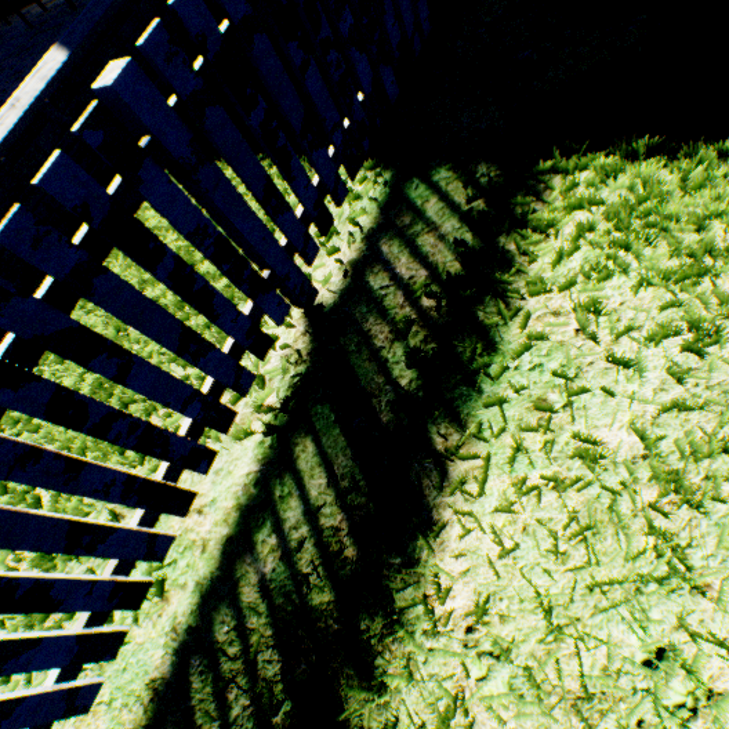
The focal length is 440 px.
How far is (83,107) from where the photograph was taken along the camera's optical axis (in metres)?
3.89

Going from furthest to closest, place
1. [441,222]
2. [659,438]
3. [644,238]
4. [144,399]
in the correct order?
[144,399]
[441,222]
[644,238]
[659,438]

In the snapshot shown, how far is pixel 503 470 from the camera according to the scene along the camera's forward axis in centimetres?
178

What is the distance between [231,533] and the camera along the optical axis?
2.09m

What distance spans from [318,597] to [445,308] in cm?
141

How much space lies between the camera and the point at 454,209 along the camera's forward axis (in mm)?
2428

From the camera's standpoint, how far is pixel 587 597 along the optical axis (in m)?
1.52

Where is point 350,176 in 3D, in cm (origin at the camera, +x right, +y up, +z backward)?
(-9, 110, -256)

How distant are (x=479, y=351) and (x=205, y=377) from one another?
154 cm

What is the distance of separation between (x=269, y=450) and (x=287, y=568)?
21.8 inches

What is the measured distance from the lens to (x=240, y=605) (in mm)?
1928

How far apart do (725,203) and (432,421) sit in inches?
56.1

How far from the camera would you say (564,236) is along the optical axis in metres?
2.12

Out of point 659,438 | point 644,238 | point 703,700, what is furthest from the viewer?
point 644,238

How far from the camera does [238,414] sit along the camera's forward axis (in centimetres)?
238

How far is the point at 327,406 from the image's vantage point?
2193mm

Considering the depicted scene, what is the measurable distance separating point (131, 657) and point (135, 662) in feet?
0.11

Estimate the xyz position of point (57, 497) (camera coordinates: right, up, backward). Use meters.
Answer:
(-1.86, -0.81, -2.57)

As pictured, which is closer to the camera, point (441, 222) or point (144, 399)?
point (441, 222)

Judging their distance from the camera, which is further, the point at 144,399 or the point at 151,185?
the point at 144,399

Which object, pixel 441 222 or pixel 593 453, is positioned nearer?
pixel 593 453

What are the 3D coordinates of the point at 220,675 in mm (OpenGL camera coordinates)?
(-602, -1289, -1815)

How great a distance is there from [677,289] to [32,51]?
10.6 metres
